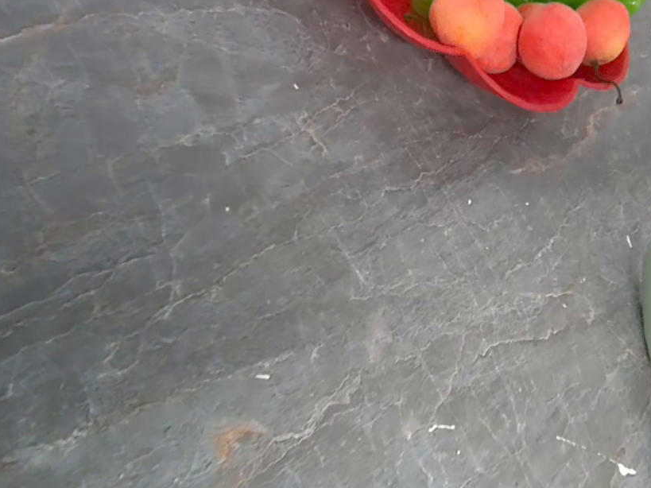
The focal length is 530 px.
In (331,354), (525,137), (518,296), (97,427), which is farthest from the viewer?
(525,137)

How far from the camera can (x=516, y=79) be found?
0.316 m

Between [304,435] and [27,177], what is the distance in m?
0.144

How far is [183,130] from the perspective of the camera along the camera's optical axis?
0.869 ft

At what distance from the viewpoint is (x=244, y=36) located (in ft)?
0.949

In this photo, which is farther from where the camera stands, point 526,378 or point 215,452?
point 526,378

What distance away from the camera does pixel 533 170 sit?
1.107 feet

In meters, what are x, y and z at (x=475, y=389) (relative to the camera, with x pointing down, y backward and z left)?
(0.073, -0.276, -0.081)

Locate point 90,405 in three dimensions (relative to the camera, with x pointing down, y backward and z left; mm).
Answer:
(55, -223, 80)

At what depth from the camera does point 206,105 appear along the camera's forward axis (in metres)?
0.272

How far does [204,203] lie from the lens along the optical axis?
25.9 cm

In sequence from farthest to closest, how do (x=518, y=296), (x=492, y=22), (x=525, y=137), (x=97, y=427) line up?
(x=525, y=137) → (x=518, y=296) → (x=492, y=22) → (x=97, y=427)

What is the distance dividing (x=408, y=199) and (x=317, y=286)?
7.2cm

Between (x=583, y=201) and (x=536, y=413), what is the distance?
0.486ft

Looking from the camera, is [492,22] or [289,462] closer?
[289,462]

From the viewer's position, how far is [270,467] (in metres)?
0.235

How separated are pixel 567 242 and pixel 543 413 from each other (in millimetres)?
109

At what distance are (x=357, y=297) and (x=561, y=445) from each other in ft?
0.475

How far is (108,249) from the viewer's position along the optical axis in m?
0.241

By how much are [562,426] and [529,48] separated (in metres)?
0.212

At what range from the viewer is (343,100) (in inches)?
11.79

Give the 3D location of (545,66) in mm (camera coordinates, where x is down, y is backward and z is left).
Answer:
(-101, -300, -133)

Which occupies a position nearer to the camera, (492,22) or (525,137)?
(492,22)
